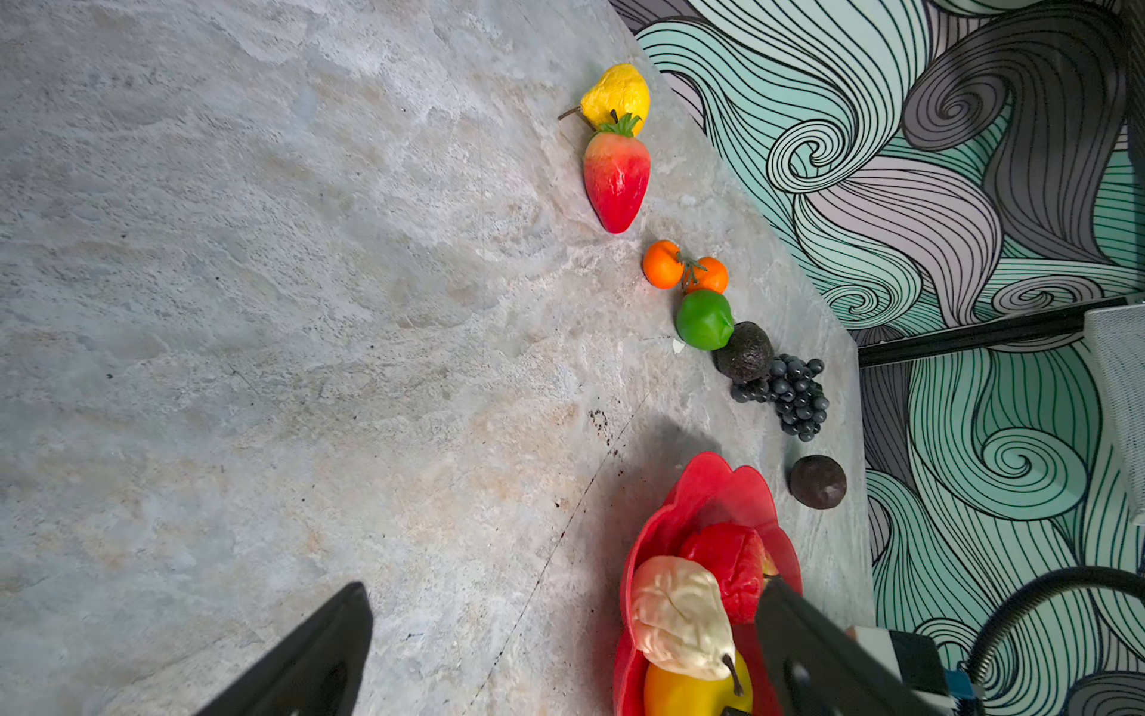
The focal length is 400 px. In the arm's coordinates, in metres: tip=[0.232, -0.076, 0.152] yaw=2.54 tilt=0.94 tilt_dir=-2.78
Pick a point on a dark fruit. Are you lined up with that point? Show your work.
Dark fruit: pixel (745, 359)
Where the gripper would land if lowered vertically: (379, 536)
Gap right in the image ≈ 0.326 m
Gap up in the image ≈ 0.136 m
Image right, in the arm's axes = (cos(yaw), sin(yaw)) = (cos(2.54), sin(2.54)) = (-0.824, 0.566)
Image up, in the arm's axes = (-sin(yaw), cos(yaw)) = (-0.566, -0.824)
Move = gap right * image right + gap up * image up = 0.326 * (-0.824, 0.566) + 0.136 * (-0.566, -0.824) = (-0.346, 0.072) m
New position = tip + move = (0.232, -0.076) + (-0.346, 0.072) = (-0.114, -0.004) m
Length of the move = sqrt((-0.346)^2 + 0.072^2) = 0.353 m
Lined up (within 0.02 m)? 0.353 >= 0.02, so no
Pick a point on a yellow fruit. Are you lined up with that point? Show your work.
Yellow fruit: pixel (618, 93)
Where the gripper would land if lowered vertically: (379, 536)
Gap right in the image ≈ 0.145 m
Gap up in the image ≈ 0.325 m
Image right, in the arm's axes = (cos(yaw), sin(yaw)) = (cos(2.54), sin(2.54)) = (-0.824, 0.566)
Image up, in the arm's axes = (-sin(yaw), cos(yaw)) = (-0.566, -0.824)
Move = gap right * image right + gap up * image up = 0.145 * (-0.824, 0.566) + 0.325 * (-0.566, -0.824) = (-0.303, -0.186) m
New position = tip + move = (0.232, -0.076) + (-0.303, -0.186) = (-0.071, -0.262) m
Length of the move = sqrt((-0.303)^2 + (-0.186)^2) = 0.356 m
Lined up (within 0.02 m)? 0.356 >= 0.02, so no
